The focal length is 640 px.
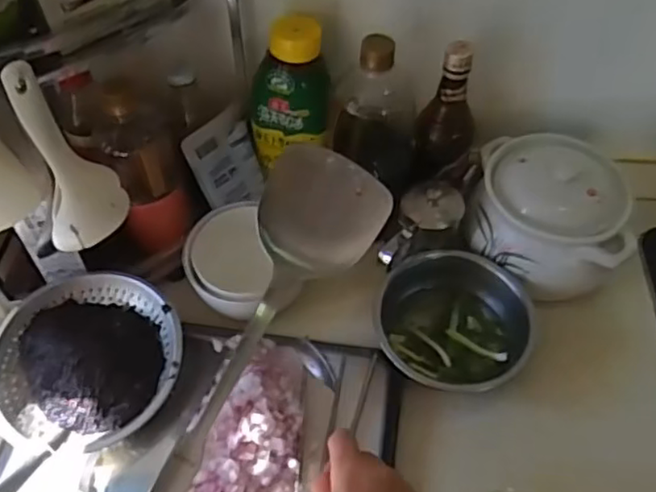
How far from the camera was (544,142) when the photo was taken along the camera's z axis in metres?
0.70

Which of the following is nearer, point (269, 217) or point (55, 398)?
point (269, 217)

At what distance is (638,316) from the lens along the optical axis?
2.357 ft

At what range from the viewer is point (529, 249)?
0.69m

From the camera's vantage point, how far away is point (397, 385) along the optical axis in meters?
0.65

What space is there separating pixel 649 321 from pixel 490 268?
0.640 feet

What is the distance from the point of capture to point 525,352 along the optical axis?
25.34 inches

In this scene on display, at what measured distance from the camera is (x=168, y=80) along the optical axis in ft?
2.15

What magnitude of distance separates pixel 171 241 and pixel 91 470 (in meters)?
0.25

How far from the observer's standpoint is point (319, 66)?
0.68 m

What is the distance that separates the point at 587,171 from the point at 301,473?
0.42m

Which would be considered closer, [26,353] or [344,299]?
[26,353]

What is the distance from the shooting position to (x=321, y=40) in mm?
683

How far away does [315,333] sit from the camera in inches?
27.00

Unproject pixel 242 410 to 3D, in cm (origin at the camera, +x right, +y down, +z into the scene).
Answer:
(-8.0, 15.1, 59.5)

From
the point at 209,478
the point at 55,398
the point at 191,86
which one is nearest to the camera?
the point at 209,478

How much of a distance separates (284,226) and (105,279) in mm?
277

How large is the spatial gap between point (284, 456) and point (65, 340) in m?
0.24

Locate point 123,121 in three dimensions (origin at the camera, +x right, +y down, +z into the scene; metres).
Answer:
(-0.204, -0.125, 0.632)

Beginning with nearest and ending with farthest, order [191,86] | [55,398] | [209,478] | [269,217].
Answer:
[269,217] < [209,478] < [55,398] < [191,86]

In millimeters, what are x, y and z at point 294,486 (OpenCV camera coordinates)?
(-31, 218, 585)

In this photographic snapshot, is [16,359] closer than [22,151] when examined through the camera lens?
No

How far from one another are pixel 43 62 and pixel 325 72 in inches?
11.32
